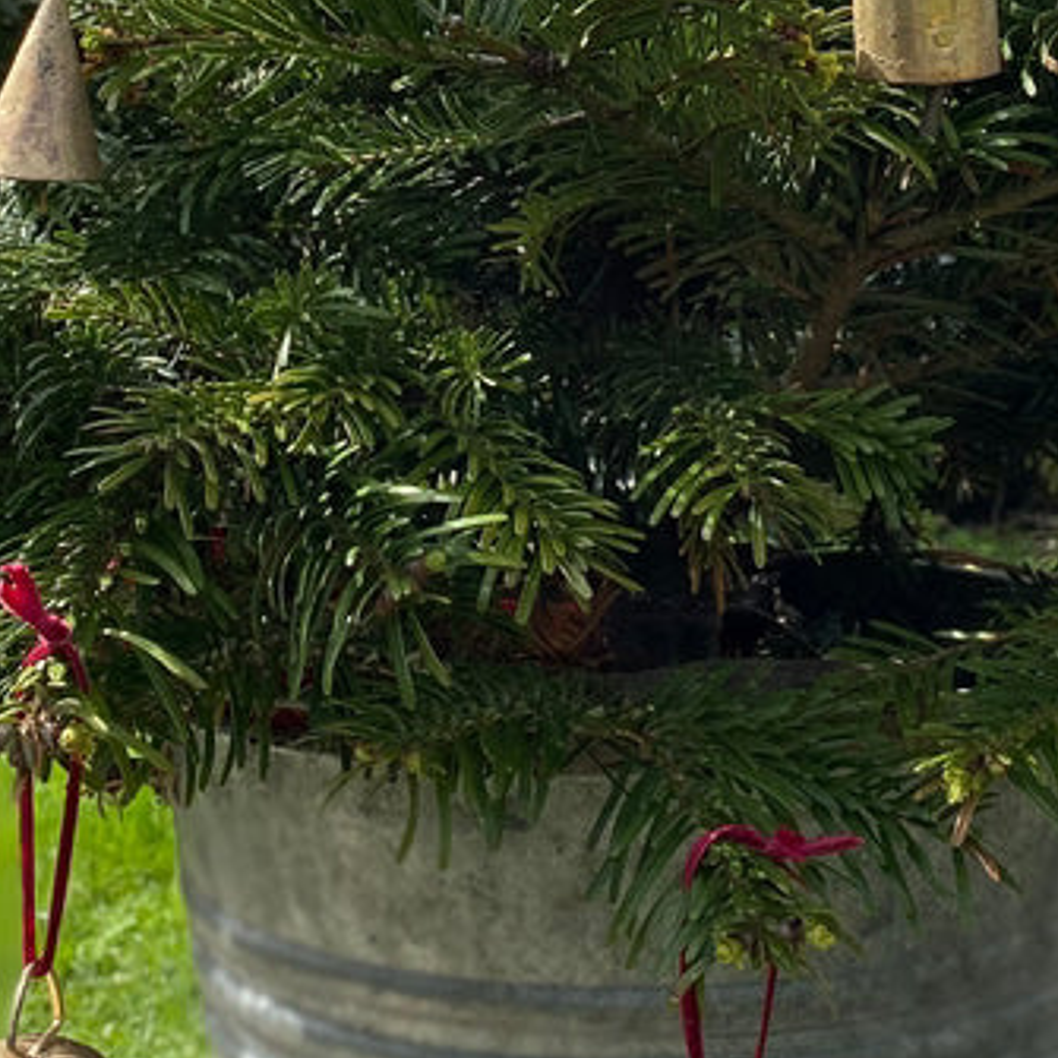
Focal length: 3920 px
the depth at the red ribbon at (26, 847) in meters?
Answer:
around 0.811 meters
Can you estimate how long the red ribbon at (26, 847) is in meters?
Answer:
around 0.082 meters
